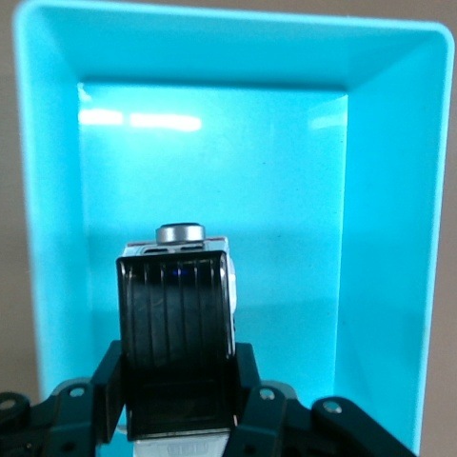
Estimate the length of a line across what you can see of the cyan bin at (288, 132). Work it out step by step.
True size ≈ 23.9 cm
Edge pixels: (26, 204), (437, 237)
Apparent size = √((437 - 26)² + (237 - 204)²) = 412 px
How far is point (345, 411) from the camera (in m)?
0.105
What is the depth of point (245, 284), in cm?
31.8
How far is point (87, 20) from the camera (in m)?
0.185
